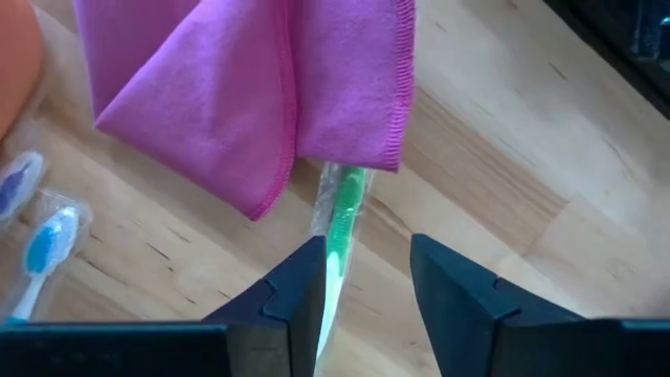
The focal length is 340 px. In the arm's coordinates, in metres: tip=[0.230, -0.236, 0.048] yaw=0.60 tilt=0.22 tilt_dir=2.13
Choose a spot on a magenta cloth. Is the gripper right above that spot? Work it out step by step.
Magenta cloth: at (251, 78)
Going straight down, the gripper lands at: (362, 209)
Gap right in the image ≈ -0.048 m
Gap up in the image ≈ 0.059 m
Image right, in the arm's axes = (cos(yaw), sin(yaw)) = (cos(0.60), sin(0.60)) = (0.825, 0.565)
Image up, in the arm's axes = (-sin(yaw), cos(yaw)) = (-0.565, 0.825)
Move = gap right × image right + gap up × image up = -0.048 × (0.825, 0.565) + 0.059 × (-0.565, 0.825) = (-0.073, 0.022) m
New position = tip + move = (0.230, -0.236) + (-0.073, 0.022) = (0.157, -0.214) m
Length of the move = √((-0.073)² + 0.022²) = 0.076 m
Lined up (within 0.02 m)? 0.076 ≥ 0.02, so no
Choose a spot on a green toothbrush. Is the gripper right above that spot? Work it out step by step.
Green toothbrush: at (342, 214)
Going straight down, the gripper lands at: (362, 209)
Gap right in the image ≈ -0.011 m
Gap up in the image ≈ -0.001 m
Image right, in the arm's axes = (cos(yaw), sin(yaw)) = (cos(0.60), sin(0.60)) = (0.825, 0.565)
Image up, in the arm's axes = (-sin(yaw), cos(yaw)) = (-0.565, 0.825)
Move = gap right × image right + gap up × image up = -0.011 × (0.825, 0.565) + (-0.001) × (-0.565, 0.825) = (-0.009, -0.007) m
New position = tip + move = (0.230, -0.236) + (-0.009, -0.007) = (0.221, -0.243) m
Length of the move = √((-0.009)² + (-0.007)²) = 0.011 m
Lined up (within 0.02 m)? 0.011 < 0.02, so yes
